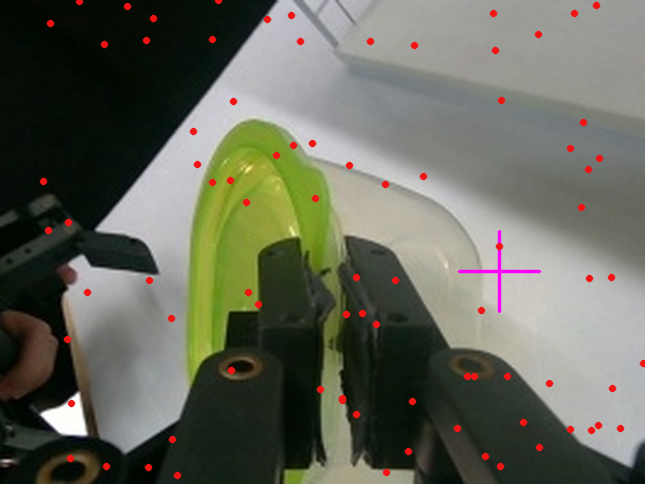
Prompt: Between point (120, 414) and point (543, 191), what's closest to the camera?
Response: point (543, 191)

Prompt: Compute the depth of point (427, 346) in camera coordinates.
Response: 79mm

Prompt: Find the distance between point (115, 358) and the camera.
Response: 327mm

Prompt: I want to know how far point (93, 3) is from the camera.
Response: 1047mm

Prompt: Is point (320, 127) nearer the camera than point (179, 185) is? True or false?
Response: true

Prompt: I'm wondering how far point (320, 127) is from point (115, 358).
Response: 193mm

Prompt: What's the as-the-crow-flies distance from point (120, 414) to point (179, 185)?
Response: 165mm

